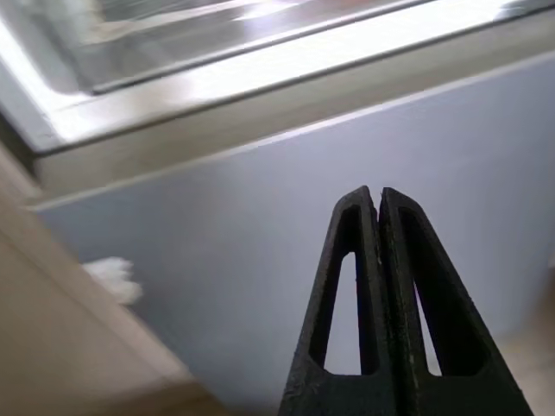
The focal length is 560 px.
1. Find the depth of point column 407, row 135. Report lengths in inches. Just the number.
20.2
2. Please report the distance between the lens and point column 2, row 339. Report lengths in inches. Just the number.
31.2
3. How far back from the lens is point column 138, row 97? Report lengths in inches. Just the number.
19.8
4. In this photo, does point column 129, row 207 lie less than 30 inches from the point the shot was taken from? Reply YES or NO.
YES
5. Give the depth of point column 217, row 126 relative to the camera. Report lengths in inches. Just the number.
20.0
6. Need depth of point column 101, row 125 from the camera. Report lengths in inches. Just the number.
20.3
